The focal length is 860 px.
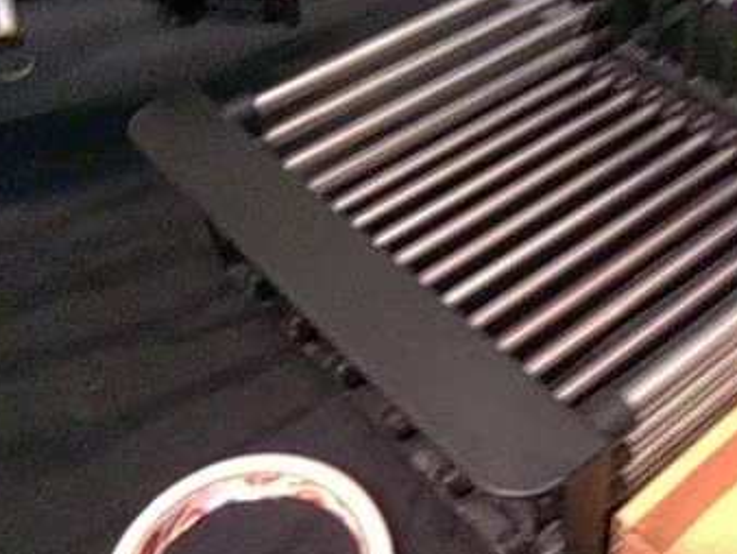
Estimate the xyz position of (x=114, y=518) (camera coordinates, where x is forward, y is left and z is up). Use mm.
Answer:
(306, 88, -84)

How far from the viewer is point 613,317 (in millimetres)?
322

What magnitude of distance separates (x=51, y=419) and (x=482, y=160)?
215 millimetres

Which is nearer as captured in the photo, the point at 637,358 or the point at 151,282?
the point at 637,358

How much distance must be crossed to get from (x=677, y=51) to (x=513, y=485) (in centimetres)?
29.9

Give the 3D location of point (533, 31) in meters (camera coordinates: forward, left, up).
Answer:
(0.412, -0.078, 0.115)

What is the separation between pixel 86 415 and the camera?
0.343m

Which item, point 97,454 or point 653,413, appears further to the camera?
point 97,454

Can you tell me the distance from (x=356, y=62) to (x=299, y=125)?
36mm

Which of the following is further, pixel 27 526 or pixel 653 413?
pixel 27 526

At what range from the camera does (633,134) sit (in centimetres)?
40.0

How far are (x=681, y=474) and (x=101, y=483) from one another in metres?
0.204

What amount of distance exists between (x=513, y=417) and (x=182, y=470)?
0.511 ft

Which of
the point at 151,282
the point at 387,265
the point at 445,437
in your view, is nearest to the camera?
the point at 445,437

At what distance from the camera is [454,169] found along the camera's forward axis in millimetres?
401

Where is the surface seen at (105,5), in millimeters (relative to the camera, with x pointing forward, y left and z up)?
(588, 162, 168)

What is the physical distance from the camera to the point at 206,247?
1.319ft

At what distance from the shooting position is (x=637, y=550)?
0.760ft

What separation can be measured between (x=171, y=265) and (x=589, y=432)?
0.247m

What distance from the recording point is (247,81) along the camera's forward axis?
497mm

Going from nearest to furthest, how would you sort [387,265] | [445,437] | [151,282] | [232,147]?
1. [445,437]
2. [387,265]
3. [232,147]
4. [151,282]

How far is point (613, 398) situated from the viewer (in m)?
0.211

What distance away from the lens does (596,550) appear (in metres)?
0.234
